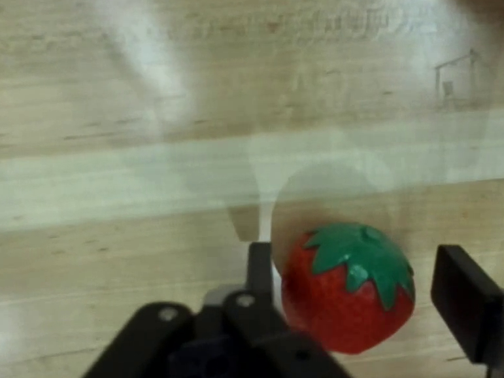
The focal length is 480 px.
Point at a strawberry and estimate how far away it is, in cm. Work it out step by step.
Position in the image: (346, 278)
Edges: (282, 288), (414, 288)
Span in the image = 414 - 282 = 132 px
Actual span ≈ 4.3 cm
Depth = focal length · actual span / span in the image = 480 · 4.3 / 132 = 15.6 cm
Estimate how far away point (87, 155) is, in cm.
16.4
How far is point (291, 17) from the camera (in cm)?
15.2
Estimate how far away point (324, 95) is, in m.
0.16
